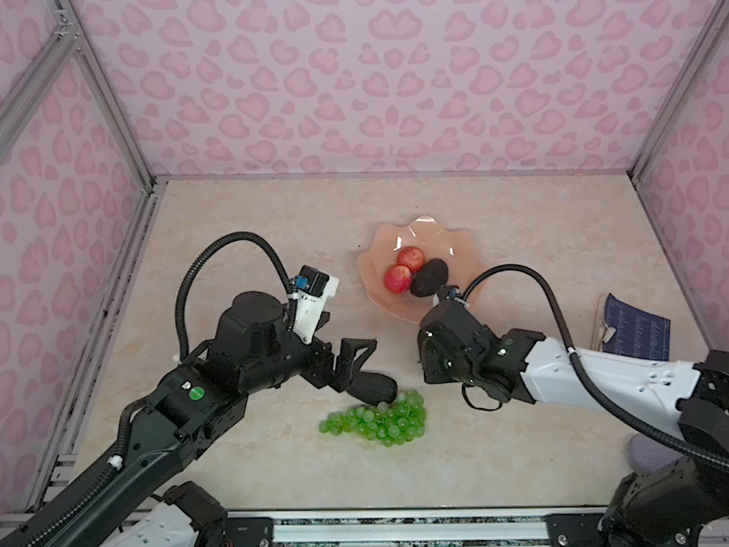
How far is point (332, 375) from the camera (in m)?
0.664
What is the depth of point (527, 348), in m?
0.615
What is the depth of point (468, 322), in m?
0.680
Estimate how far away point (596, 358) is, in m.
0.554
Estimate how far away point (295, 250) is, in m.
1.100
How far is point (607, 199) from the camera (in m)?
1.195
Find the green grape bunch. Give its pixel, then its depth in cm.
(401, 418), 81.9 cm
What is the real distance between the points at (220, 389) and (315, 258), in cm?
54.1
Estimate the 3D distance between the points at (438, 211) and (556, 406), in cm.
47.3
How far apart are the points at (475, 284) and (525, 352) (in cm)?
18.7
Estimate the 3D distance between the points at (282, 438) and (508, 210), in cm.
68.7
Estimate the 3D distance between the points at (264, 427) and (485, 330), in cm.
42.6
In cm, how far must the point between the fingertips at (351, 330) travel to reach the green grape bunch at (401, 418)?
19.0
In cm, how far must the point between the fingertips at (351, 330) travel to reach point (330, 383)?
9.7
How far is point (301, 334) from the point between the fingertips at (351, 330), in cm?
10.5
